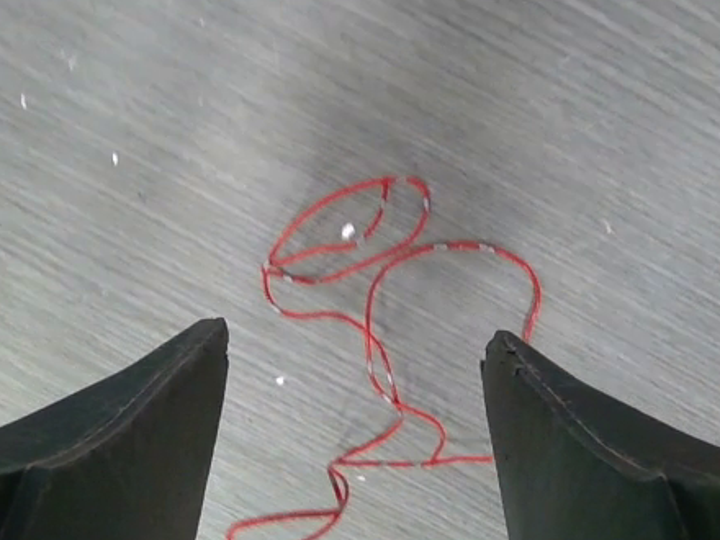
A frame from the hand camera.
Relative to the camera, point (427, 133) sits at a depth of 194mm.
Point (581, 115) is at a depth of 186mm.
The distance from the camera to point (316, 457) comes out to 241mm.
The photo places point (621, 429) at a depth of 86mm.
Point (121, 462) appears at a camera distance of 87mm.
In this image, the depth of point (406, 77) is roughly 189mm.
